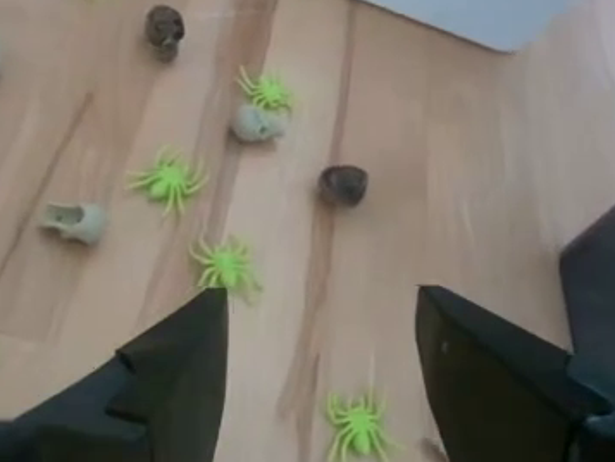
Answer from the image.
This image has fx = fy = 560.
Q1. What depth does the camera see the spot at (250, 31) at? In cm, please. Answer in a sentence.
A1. The distance from the camera to the spot at (250, 31) is 29.2 centimetres.

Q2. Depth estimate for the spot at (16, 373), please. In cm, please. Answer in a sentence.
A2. The z-distance from the camera to the spot at (16, 373) is 17.5 centimetres.

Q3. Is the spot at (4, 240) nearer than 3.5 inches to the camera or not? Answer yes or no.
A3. no

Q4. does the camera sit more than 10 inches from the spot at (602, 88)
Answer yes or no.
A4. yes

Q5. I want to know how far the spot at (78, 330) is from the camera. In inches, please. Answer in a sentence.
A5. The distance from the camera to the spot at (78, 330) is 7.4 inches.

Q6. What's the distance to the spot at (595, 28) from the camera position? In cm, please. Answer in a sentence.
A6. The depth of the spot at (595, 28) is 43.0 centimetres.

